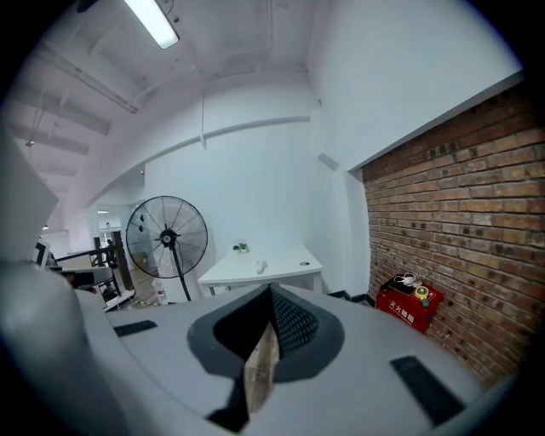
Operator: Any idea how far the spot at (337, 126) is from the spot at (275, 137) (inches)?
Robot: 24.3
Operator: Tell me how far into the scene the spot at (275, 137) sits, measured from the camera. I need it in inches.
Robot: 46.5
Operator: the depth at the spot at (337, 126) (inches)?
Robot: 37.9
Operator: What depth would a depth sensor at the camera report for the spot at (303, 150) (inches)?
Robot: 46.6
